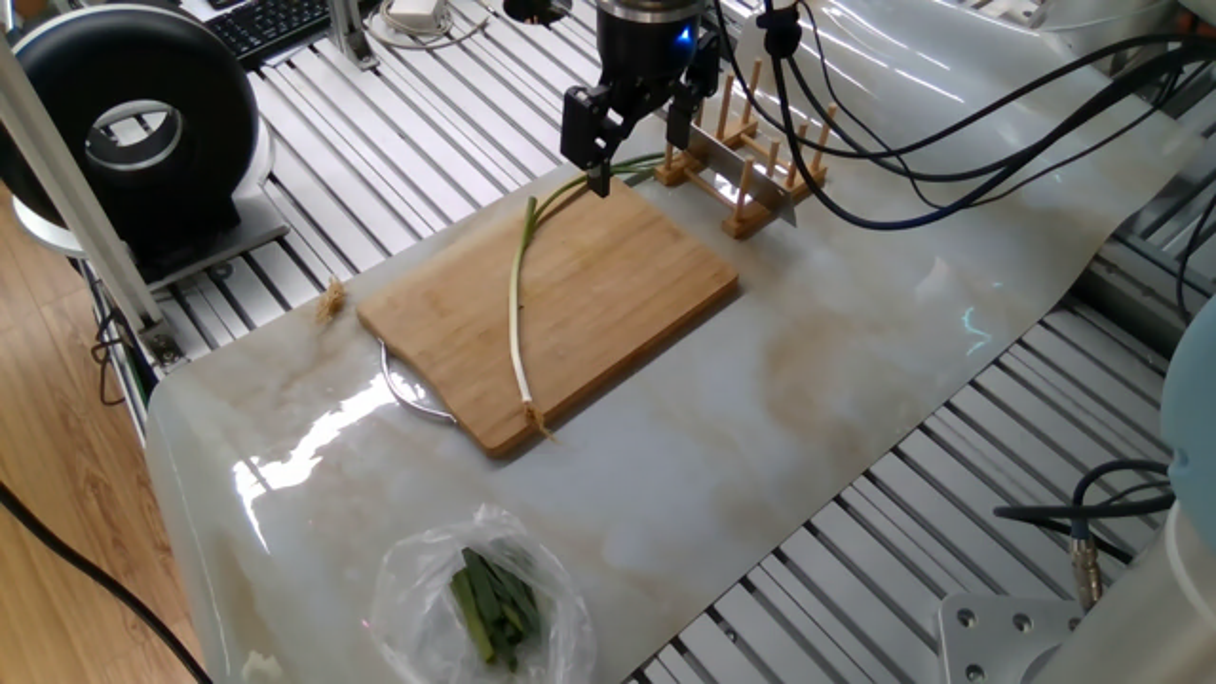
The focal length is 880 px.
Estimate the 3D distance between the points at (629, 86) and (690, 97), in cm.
7.9
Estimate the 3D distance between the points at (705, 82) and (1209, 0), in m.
0.406
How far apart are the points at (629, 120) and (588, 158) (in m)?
0.043
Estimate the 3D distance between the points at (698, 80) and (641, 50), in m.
0.125
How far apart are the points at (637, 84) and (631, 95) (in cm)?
0.9
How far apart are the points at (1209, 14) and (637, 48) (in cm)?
34.7
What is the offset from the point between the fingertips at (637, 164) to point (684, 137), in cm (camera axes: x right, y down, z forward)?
4.0, -2.3, 0.3
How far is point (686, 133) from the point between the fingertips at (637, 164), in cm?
4.9
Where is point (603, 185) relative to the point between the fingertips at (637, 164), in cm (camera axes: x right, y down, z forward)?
-2.9, 2.4, -3.3
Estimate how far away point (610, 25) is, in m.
0.612
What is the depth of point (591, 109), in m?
0.636
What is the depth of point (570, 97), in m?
0.640
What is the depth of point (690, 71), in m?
0.723
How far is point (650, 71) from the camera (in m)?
0.627
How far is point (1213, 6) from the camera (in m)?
0.350
